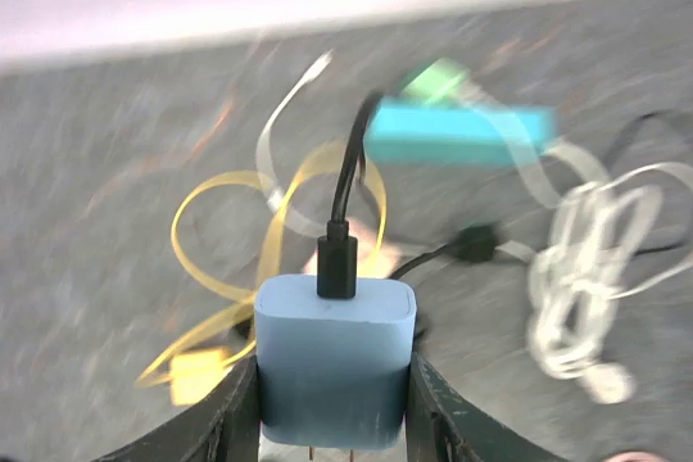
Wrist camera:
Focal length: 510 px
the pale blue plastic charger plug located at 333,356 width: 4.0 cm.
